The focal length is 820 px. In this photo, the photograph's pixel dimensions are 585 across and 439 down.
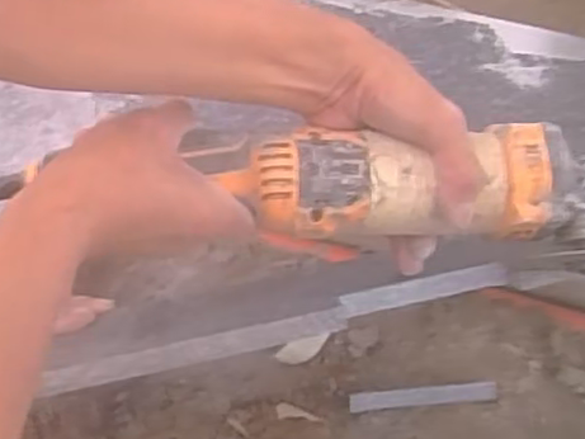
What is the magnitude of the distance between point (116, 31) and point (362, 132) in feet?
0.590

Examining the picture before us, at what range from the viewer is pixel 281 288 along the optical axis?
600 mm

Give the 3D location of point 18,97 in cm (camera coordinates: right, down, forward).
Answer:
(-23.4, -10.4, 71.0)

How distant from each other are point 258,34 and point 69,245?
14.8 centimetres

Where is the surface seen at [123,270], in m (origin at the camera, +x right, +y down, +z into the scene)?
(-0.153, 0.047, 0.753)

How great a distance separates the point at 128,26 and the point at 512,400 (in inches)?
18.17

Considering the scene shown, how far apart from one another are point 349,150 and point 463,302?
0.952 ft

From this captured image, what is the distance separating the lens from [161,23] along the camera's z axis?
0.394 metres

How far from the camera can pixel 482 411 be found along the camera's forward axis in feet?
2.218

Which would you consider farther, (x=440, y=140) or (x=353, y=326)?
(x=353, y=326)

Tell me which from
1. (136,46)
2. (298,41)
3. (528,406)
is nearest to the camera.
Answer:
(136,46)

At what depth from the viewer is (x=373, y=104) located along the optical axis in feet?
1.590

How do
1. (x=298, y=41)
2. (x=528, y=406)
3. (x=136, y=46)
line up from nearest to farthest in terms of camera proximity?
(x=136, y=46), (x=298, y=41), (x=528, y=406)

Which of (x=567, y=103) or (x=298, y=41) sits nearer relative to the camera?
(x=298, y=41)

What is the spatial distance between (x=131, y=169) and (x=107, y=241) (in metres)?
0.040

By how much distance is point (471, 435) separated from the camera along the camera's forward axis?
670 millimetres

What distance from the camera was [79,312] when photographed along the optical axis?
0.587 meters

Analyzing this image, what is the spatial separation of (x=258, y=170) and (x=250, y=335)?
124mm

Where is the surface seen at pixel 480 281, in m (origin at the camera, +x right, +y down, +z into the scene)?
(0.132, 0.043, 0.574)

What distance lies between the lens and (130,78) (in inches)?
16.03

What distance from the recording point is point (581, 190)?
1.653 feet

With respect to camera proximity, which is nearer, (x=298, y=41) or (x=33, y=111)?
(x=298, y=41)

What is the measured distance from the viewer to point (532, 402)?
0.678 metres
